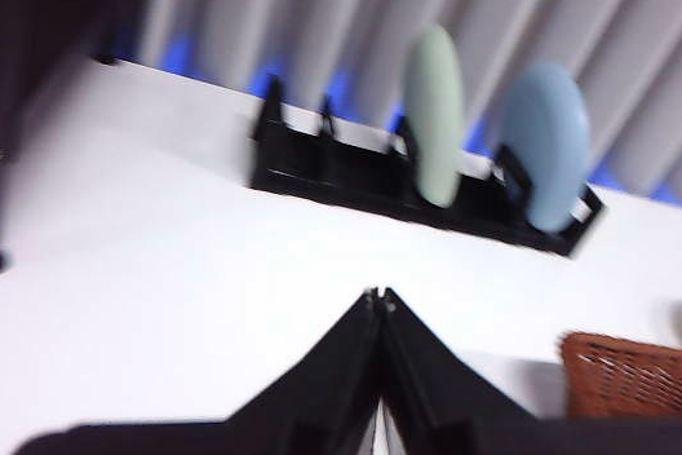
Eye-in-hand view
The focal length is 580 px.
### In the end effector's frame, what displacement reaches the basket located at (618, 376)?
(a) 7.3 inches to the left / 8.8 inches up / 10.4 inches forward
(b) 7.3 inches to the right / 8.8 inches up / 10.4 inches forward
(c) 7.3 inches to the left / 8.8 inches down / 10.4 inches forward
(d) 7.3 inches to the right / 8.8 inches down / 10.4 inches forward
(d)

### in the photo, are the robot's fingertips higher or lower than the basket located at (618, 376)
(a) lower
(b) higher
(b)

